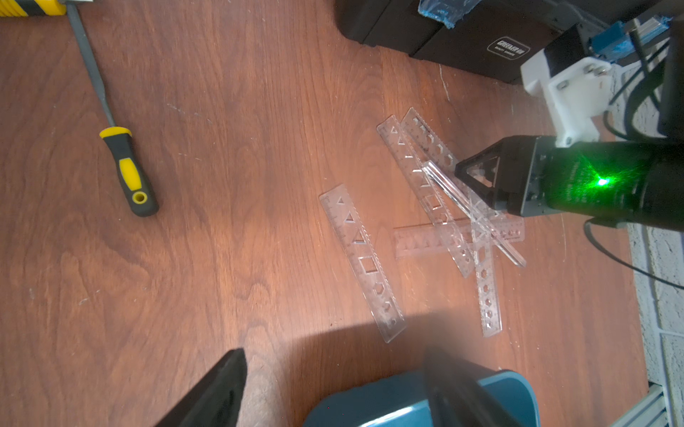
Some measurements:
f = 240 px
- Would you say the lone ruler located at (363, 262) is left or right of the gripper?
- Right
- From the fingertips, how far forward (along the gripper axis) is the lone ruler located at (363, 262)? A rough figure will do.
- Around 141mm
